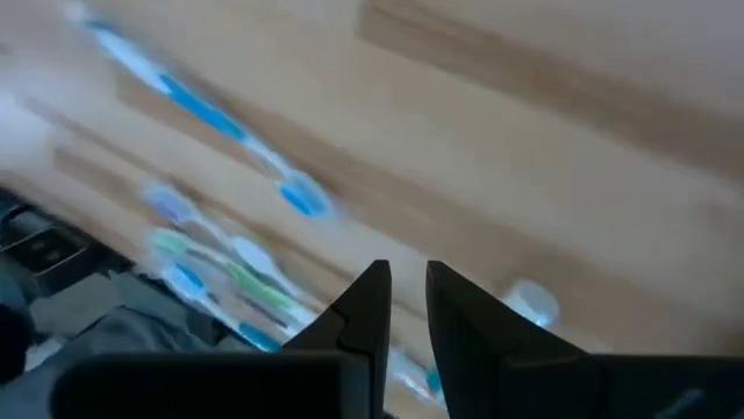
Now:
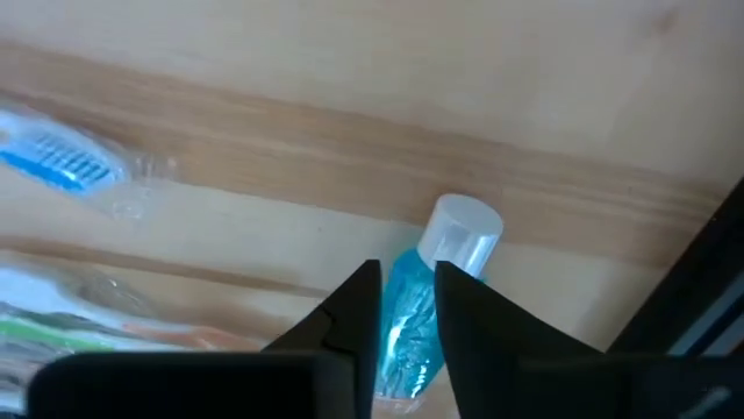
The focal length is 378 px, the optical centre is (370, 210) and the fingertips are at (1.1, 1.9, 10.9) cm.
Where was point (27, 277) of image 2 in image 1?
[257, 248]
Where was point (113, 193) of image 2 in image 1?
[324, 219]
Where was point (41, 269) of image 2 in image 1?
[262, 244]
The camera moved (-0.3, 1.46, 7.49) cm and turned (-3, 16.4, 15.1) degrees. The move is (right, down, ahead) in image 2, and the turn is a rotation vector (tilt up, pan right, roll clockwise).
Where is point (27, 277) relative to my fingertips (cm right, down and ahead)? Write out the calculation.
Match in image 1: (257, 248)
Lens distortion: small
Without the rotation = (257, 248) rotated by (3, -16.4, -15.1) degrees = (141, 279)
Disparity in x = 141 - 27 = 114 px
Pixels from centre = 141 - 370 = -229 px
Depth = (focal length · move right - pixels from centre · move ahead) / disparity = (378 · (-0.3) - (-229) · 7.49) / 114 = (-113.4 - (-1715.21)) / 114 = 1601.81 / 114 = 14.1 cm
Right of the camera ≈ -13.0 cm
Down from the camera ≈ 2.5 cm
Offset = (right, down, depth) - fingertips = (-13.0, 2.5, 14.1) - (1.1, 1.9, 10.9) = (-14.1, 0.6, 3.2) cm
Would the fingertips close on that exact spot? no
